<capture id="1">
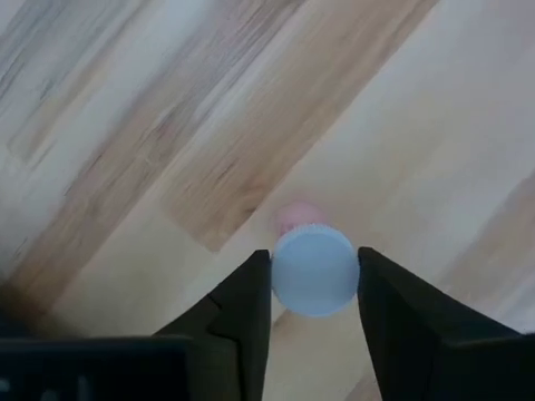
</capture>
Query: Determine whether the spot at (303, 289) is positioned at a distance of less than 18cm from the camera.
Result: Yes.
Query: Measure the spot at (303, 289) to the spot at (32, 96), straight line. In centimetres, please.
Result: roughly 14.7cm
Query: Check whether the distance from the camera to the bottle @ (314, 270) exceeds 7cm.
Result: Yes.
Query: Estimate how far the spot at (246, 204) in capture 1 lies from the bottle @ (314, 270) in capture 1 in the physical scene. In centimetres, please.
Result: ~7.3cm
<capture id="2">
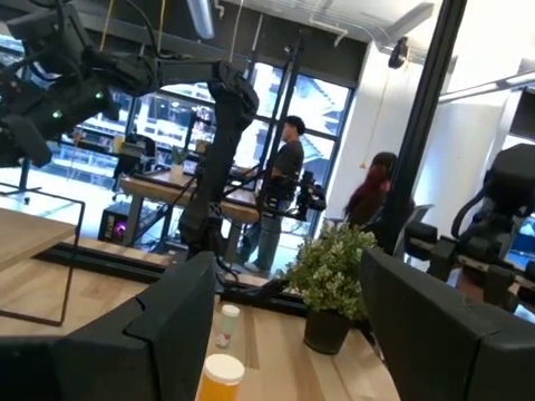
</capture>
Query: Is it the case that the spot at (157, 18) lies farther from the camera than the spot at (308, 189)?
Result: Yes.
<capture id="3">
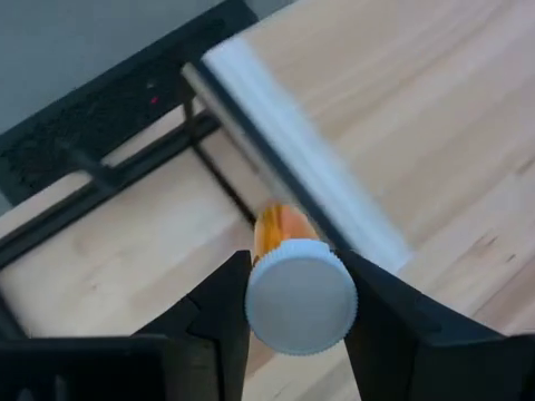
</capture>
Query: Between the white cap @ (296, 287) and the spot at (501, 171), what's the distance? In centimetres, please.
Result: 24.5cm
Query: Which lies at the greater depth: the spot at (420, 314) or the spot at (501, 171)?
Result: The spot at (501, 171) lies farther out.
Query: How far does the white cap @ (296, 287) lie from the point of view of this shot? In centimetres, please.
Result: I'd estimate 8.3cm.
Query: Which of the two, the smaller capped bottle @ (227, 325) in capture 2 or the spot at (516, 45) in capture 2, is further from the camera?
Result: Farther: the spot at (516, 45) in capture 2
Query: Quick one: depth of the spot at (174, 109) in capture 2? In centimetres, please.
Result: Somewhere near 379.4cm.
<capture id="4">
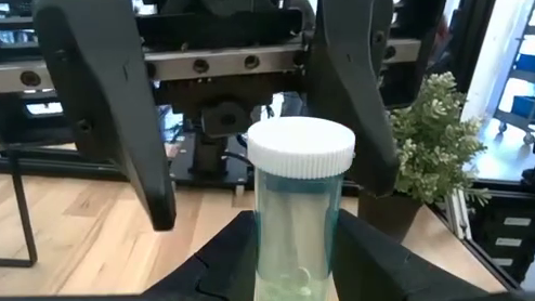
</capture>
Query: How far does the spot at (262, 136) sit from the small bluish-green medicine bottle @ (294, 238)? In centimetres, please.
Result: Looks like 2.9cm.
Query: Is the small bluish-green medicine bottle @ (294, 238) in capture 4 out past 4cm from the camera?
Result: Yes.
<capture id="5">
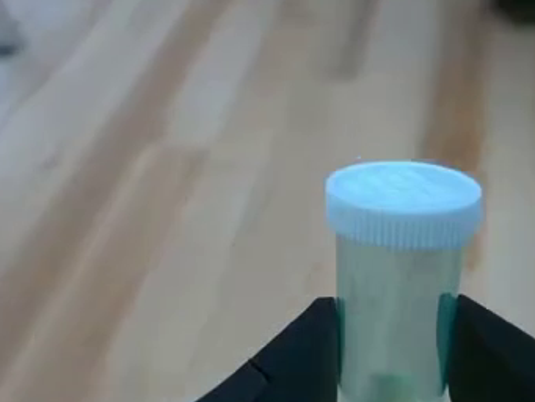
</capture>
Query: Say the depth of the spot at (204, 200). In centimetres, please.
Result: Maybe 31.8cm.
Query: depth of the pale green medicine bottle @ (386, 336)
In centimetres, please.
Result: I'd say 9.3cm.
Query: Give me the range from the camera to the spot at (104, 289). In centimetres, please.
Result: That's 28.8cm.
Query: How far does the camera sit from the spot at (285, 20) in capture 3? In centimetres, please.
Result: It's roughly 26.5cm from the lens.
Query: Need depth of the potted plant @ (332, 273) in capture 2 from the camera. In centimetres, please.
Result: Its depth is about 56.2cm.
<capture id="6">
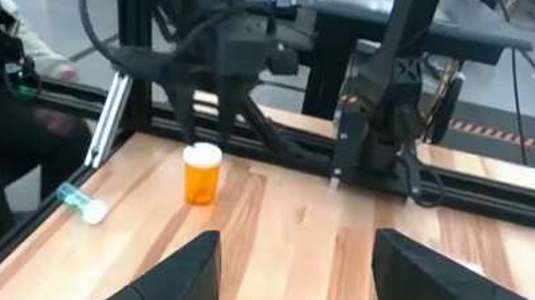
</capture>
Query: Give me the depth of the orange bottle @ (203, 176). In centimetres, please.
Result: Its depth is about 51.8cm.
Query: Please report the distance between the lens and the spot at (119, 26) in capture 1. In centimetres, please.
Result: About 15.7cm.
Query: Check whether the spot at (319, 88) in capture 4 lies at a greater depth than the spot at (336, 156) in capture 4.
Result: Yes.
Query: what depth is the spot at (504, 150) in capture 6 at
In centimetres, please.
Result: The camera is 263.6cm from the spot at (504, 150) in capture 6.
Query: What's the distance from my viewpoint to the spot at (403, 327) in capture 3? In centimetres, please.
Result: It's about 6.4cm away.
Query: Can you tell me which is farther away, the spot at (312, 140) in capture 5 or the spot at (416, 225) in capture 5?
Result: The spot at (312, 140) in capture 5 is further away.
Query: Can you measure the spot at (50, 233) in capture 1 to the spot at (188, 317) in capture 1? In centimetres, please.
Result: Estimated: 14.0cm.
